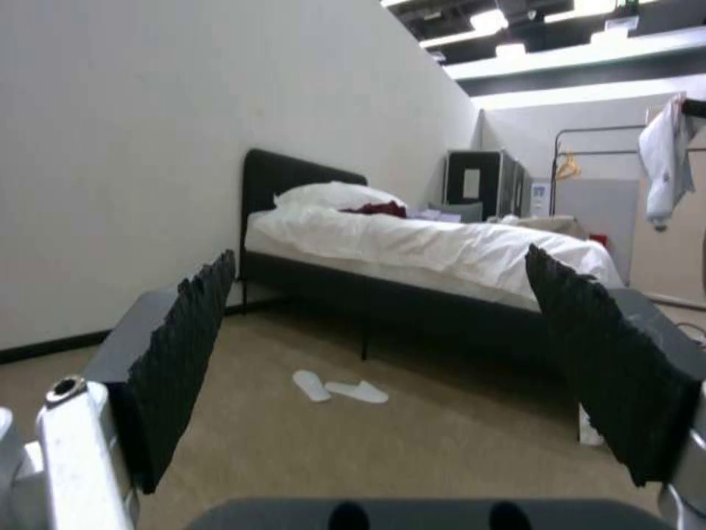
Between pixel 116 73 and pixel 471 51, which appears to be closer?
pixel 116 73

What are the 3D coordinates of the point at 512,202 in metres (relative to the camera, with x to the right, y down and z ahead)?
(2.290, -0.663, 5.079)

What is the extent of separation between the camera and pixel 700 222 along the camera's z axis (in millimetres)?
4170

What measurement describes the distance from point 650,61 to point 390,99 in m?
5.622

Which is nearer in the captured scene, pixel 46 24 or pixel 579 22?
pixel 46 24

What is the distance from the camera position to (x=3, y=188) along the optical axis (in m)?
1.364

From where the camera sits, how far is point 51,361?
1473mm

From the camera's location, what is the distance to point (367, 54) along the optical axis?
10.567ft

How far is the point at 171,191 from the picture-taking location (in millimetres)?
1898

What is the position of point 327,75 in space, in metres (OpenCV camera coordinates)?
(-0.198, -1.121, 2.818)

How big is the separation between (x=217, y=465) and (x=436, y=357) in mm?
1241

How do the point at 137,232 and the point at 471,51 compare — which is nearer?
the point at 137,232

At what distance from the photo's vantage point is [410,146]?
4.115 meters

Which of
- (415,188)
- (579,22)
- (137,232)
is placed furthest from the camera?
(579,22)

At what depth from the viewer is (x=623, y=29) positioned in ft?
20.806

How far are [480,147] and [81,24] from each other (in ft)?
18.655

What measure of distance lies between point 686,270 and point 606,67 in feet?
11.922

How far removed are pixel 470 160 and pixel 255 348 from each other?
12.716ft

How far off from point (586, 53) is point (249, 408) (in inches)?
313.85

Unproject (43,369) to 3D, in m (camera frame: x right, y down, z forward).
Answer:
(-1.243, 0.319, 1.416)

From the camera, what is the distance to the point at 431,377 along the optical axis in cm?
167.4

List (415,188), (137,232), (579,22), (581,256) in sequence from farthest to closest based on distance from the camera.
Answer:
(579,22), (415,188), (137,232), (581,256)

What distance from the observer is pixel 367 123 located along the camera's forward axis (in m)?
3.327
